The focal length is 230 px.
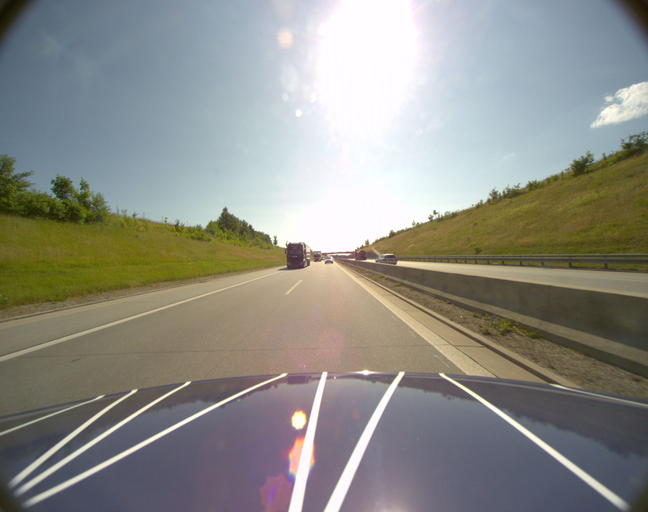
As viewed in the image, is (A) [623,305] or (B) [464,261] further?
(B) [464,261]

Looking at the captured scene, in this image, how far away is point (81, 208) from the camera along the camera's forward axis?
19.4 metres

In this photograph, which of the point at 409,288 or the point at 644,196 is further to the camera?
the point at 644,196

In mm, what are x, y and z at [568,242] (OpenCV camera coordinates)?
(21068, -1352, 19710)

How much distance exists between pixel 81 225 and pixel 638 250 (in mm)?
39657

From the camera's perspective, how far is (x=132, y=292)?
12.4 meters

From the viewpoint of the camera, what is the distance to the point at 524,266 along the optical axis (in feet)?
62.9

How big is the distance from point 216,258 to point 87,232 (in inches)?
485

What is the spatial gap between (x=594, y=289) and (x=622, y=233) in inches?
598

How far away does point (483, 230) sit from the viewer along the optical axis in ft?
129

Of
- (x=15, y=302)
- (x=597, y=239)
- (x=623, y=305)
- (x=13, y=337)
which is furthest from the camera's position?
(x=597, y=239)

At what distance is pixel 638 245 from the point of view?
1499 centimetres

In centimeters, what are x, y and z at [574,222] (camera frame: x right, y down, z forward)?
(2443, -350, 2234)

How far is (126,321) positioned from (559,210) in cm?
4128

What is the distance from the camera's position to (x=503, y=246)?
2694 cm

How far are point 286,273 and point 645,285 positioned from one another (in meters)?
21.8

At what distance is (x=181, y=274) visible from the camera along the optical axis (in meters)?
18.2

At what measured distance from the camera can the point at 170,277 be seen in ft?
54.3

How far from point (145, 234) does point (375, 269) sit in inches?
990

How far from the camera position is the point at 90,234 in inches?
700

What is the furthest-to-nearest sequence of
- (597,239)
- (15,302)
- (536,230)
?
(536,230) → (597,239) → (15,302)

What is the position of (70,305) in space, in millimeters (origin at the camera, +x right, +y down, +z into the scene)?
(-10345, 1897, 9252)

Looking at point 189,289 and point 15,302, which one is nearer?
point 15,302
